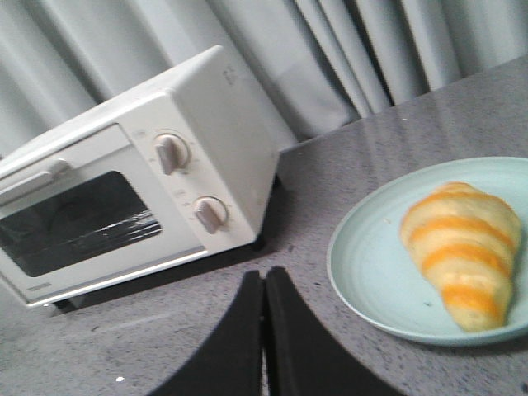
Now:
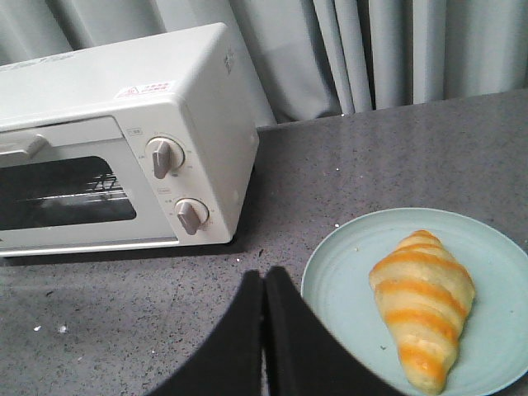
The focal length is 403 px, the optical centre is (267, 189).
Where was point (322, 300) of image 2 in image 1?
[355, 272]
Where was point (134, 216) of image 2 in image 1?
[160, 230]
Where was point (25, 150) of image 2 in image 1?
[48, 171]
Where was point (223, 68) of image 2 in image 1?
[225, 80]
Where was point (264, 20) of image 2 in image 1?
[267, 47]
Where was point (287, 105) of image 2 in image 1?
[306, 124]
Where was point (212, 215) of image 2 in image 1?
[231, 212]
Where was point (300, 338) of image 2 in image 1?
on the gripper
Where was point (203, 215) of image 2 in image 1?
[222, 213]
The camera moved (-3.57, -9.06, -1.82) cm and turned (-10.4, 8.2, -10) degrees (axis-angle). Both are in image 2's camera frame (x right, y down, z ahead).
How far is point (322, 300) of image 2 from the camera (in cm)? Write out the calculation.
Same point in image 1: (355, 272)
Lens distortion: small
With the camera's turn undone = (355, 272) rotated by (10.4, -8.2, 10) degrees = (286, 206)
Shift in y = 206 - 300 = -94 px
Pixels from centre = 206 - 189 = 17 px
Depth = (focal length × move down - pixels from centre × move ahead) / shift = (403 × (-9.06) - 17 × (-1.82)) / (-94) = (-3651.18 - (-30.94)) / (-94) = -3620.24 / (-94) = 38.5 cm
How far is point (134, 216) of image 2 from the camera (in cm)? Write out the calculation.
Same point in image 1: (160, 230)
Lens distortion: small
With the camera's turn undone = (160, 230) rotated by (10.4, -8.2, 10) degrees = (96, 132)
Shift in y = 132 - 216 = -84 px
Pixels from centre = 132 - 189 = -57 px
Depth = (focal length × move down - pixels from centre × move ahead) / shift = (403 × (-9.06) - (-57) × (-1.82)) / (-84) = (-3651.18 - 103.74) / (-84) = -3754.92 / (-84) = 44.7 cm
